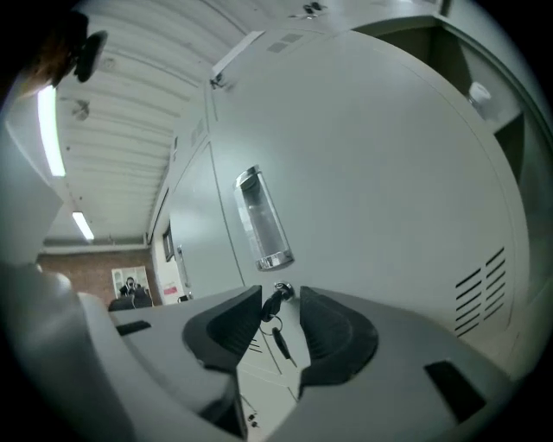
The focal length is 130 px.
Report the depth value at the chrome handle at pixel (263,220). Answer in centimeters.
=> Around 12.6 cm.
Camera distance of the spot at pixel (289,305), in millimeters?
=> Around 121 mm.
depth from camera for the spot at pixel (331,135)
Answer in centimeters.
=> Around 9.5 cm.
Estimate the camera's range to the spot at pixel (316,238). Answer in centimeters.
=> Around 10.1 cm.
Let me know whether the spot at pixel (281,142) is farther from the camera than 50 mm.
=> Yes.
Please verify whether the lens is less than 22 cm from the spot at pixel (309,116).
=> Yes.
